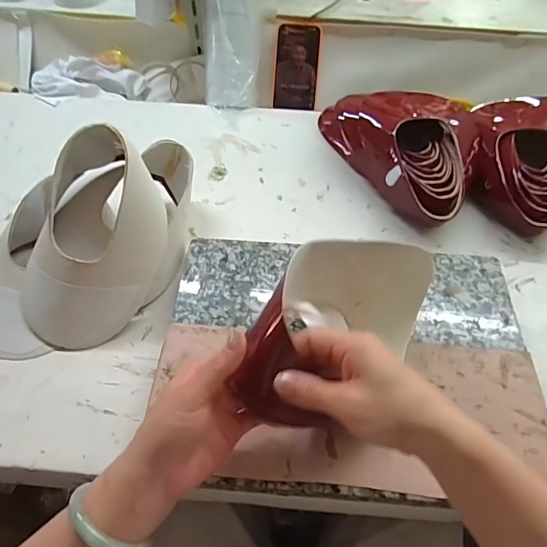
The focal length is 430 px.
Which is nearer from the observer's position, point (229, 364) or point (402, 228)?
point (229, 364)

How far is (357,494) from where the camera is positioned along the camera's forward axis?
37.0cm

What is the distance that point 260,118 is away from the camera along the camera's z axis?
737 millimetres

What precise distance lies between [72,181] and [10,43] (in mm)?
573

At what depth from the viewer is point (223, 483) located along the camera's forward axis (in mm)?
374

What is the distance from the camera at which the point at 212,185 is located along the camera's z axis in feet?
2.08

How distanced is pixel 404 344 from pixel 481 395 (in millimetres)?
85

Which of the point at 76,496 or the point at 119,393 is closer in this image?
the point at 76,496

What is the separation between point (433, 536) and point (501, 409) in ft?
0.49

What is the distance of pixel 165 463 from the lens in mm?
303

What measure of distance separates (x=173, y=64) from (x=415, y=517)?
31.97 inches

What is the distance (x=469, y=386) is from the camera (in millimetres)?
424

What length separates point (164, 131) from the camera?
0.72 m

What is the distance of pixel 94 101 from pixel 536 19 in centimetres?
81.4

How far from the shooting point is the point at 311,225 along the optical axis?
0.59 metres

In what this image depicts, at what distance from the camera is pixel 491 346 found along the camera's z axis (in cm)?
45.4

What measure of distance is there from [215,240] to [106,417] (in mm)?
234

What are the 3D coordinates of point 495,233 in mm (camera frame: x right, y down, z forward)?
(299, -55, 581)

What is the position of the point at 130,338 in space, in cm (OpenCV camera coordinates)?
(-16.0, 7.3, 48.2)

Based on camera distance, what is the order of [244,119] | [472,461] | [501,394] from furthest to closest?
[244,119] > [501,394] > [472,461]

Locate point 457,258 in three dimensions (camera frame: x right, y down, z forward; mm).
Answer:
(225, -18, 527)

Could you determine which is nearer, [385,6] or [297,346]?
[297,346]

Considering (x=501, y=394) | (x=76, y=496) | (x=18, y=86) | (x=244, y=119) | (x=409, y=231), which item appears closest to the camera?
(x=76, y=496)
